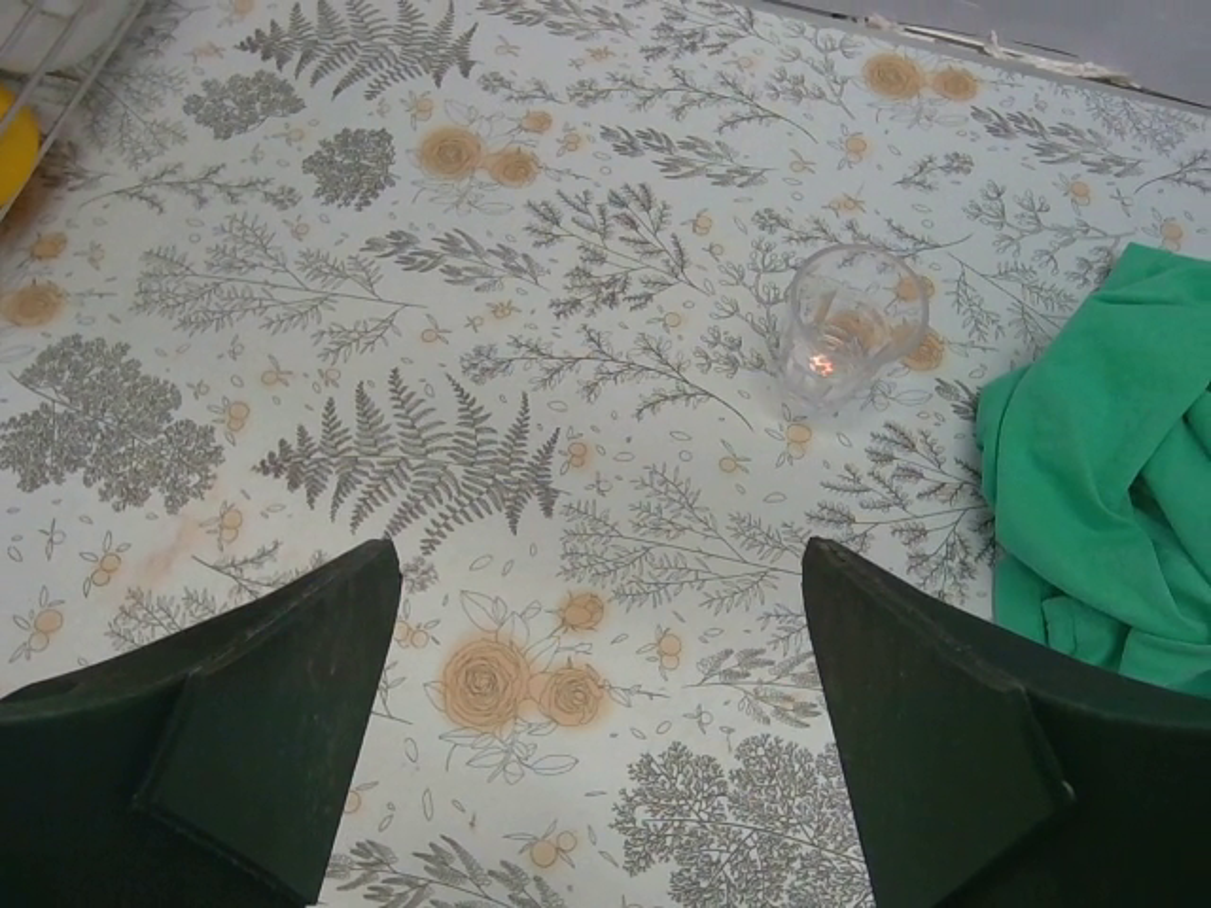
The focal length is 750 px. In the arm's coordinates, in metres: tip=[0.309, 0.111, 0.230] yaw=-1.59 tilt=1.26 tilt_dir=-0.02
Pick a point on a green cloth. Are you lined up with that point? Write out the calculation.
Green cloth: pixel (1094, 434)
Where the gripper would land, going straight down: (601, 676)
Gap right in the picture ≈ 0.222 m
Gap up in the picture ≈ 0.100 m
Picture right, in the arm's axes = (cos(yaw), sin(yaw)) = (cos(-1.59), sin(-1.59)) = (-0.019, -1.000)
Picture up, in the arm's axes = (-sin(yaw), cos(yaw)) = (1.000, -0.019)
Move = gap right × picture right + gap up × picture up = 0.222 × (-0.019, -1.000) + 0.100 × (1.000, -0.019) = (0.096, -0.224) m
New position = tip + move = (0.309, 0.111) + (0.096, -0.224) = (0.405, -0.113) m
Length of the move = √(0.096² + (-0.224)²) = 0.244 m
Lined up (within 0.02 m)? 0.244 ≥ 0.02, so no
